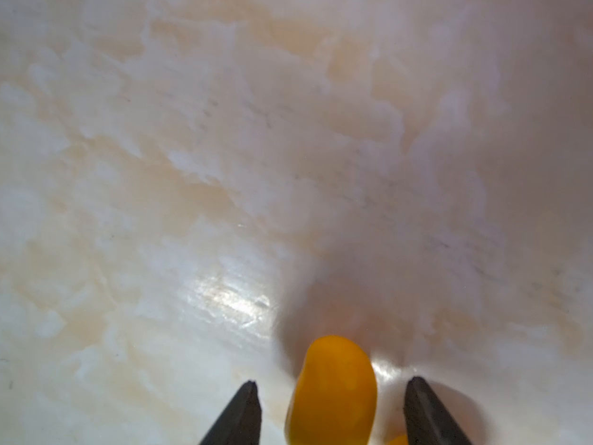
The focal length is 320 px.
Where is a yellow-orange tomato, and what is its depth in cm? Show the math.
Location: (329, 406)
Opposite edges: (294, 394), (375, 415)
Span in the image = √((375 − 294)² + (415 − 394)²) = 84 px
True span ≈ 2.4 cm
Distance = focal length × true span ÷ span in the image = 320 × 2.4 ÷ 84 = 9.1 cm
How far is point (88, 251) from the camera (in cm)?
10.6
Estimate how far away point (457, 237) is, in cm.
9.8
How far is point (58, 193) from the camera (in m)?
0.104
